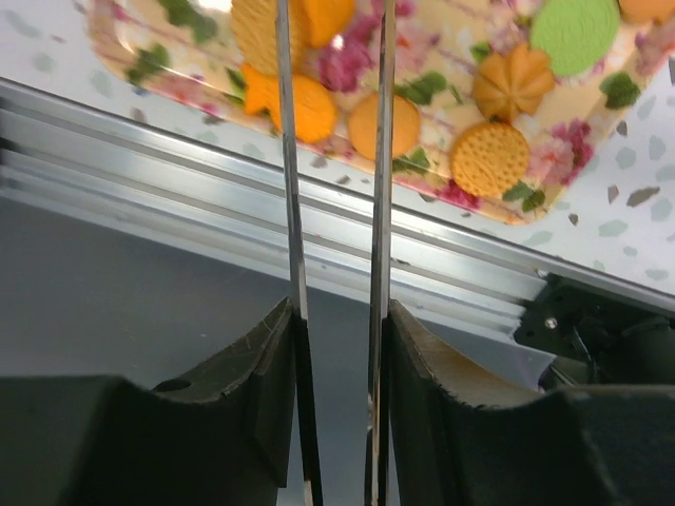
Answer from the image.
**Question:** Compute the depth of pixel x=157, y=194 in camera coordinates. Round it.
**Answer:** 30 cm.

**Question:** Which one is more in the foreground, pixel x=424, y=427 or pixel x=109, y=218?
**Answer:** Pixel x=424, y=427.

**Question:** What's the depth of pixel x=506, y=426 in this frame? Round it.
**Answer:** 4 cm.

